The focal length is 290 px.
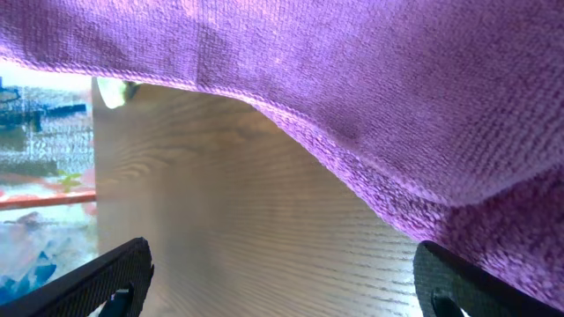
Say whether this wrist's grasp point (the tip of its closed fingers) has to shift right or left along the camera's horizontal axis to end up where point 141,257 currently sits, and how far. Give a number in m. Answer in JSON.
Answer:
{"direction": "left", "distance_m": 0.043}

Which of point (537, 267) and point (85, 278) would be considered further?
point (537, 267)

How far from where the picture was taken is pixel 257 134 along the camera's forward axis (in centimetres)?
21.7

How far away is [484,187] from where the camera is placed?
9.8 centimetres

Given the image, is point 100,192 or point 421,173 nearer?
point 421,173

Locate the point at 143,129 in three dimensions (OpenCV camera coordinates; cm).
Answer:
(-20.9, -4.4, 43.8)

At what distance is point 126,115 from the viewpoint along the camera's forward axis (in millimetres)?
517

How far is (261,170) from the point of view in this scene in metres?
0.214

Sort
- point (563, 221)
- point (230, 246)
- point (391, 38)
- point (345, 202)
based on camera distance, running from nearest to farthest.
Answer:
point (563, 221) → point (391, 38) → point (345, 202) → point (230, 246)

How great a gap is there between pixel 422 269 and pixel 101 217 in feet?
2.699

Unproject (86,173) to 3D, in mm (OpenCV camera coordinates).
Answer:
(-671, 55, 987)

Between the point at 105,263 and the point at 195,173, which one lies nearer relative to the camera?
the point at 105,263

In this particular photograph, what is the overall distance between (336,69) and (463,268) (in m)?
0.093

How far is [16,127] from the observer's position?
87.2 centimetres

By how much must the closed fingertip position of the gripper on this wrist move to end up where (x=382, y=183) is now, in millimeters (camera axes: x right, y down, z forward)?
(46, -23, 32)

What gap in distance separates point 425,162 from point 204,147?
0.216 m

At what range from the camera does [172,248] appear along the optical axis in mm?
356

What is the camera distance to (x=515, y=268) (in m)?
0.095

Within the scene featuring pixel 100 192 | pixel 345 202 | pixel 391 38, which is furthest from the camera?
pixel 100 192

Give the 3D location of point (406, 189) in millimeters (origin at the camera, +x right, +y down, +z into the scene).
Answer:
(53, 14, 120)

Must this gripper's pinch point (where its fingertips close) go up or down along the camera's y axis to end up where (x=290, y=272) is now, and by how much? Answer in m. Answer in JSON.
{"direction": "down", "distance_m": 0.043}

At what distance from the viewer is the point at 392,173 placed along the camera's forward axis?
118mm

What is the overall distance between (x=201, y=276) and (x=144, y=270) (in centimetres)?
22.5

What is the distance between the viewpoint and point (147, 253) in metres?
0.091

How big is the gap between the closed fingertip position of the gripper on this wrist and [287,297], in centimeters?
11.7

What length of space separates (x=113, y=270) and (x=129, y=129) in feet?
1.605

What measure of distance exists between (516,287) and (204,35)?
0.161 metres
